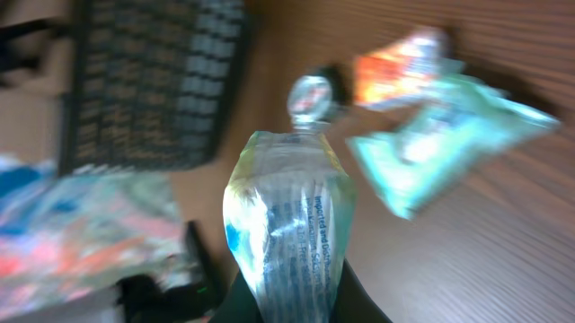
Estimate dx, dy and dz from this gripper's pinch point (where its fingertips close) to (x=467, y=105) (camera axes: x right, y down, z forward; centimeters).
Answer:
(12.3, -7.2, 10.0)

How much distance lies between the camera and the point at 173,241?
1175 mm

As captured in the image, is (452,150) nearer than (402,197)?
Yes

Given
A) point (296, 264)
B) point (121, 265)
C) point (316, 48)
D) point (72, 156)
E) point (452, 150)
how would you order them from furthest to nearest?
1. point (121, 265)
2. point (72, 156)
3. point (316, 48)
4. point (452, 150)
5. point (296, 264)

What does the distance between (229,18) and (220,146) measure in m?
0.25

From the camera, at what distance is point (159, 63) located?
465mm

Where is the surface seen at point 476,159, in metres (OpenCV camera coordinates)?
(0.140, -0.001, 0.211)

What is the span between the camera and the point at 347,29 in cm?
34.3

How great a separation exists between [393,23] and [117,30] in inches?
14.57

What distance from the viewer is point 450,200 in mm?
231

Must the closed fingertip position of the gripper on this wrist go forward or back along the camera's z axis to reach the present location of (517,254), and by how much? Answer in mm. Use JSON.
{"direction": "forward", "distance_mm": 97}

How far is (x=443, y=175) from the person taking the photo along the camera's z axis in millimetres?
215

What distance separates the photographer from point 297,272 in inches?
2.49

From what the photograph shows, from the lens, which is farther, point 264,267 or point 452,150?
point 452,150

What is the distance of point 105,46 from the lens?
0.41 metres

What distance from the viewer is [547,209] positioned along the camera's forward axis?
18.2cm

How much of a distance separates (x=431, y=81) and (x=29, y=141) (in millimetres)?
968

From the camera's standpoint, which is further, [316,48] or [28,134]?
[28,134]

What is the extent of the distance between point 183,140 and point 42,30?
0.26 m

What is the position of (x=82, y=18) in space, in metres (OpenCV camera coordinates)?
(-0.264, -0.185, 0.376)

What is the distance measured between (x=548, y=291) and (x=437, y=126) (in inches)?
4.77

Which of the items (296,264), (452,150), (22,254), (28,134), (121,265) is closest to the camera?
(296,264)

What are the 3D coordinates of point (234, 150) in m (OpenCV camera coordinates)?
(-0.095, -0.019, 0.558)

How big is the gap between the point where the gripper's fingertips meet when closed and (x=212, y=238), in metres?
0.55

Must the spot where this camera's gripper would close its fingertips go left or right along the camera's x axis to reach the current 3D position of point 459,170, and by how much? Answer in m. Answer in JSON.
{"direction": "right", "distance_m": 0.130}

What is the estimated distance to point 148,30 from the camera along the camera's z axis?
434 millimetres

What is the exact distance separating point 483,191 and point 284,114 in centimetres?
28.1
